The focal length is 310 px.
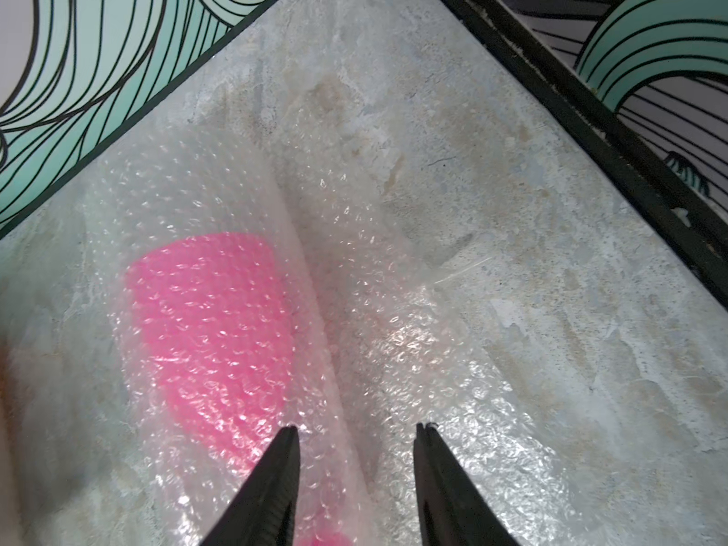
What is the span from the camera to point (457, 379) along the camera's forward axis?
190mm

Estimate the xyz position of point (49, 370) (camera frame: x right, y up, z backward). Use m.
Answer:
(-0.281, -0.081, -0.257)

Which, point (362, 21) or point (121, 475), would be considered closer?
point (121, 475)

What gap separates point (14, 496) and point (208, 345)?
294mm

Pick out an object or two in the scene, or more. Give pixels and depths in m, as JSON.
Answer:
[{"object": "black frame rail", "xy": [644, 155], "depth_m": 0.203}]

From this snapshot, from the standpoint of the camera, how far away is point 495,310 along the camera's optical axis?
193 mm

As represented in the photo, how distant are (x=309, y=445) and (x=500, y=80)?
24.8 cm

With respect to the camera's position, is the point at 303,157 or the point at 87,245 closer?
the point at 303,157

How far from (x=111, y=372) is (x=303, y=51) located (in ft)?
0.995

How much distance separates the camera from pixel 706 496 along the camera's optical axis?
0.526ft

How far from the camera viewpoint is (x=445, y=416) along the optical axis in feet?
0.615

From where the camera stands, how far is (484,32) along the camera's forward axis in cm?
23.5

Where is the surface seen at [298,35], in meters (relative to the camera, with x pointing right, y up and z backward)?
(-0.060, 0.199, -0.270)

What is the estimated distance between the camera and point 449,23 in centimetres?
24.1

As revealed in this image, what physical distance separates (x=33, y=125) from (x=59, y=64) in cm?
7.0

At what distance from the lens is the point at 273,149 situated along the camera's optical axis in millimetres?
250

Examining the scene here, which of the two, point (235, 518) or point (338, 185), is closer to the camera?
point (235, 518)

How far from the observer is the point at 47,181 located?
31.9 centimetres
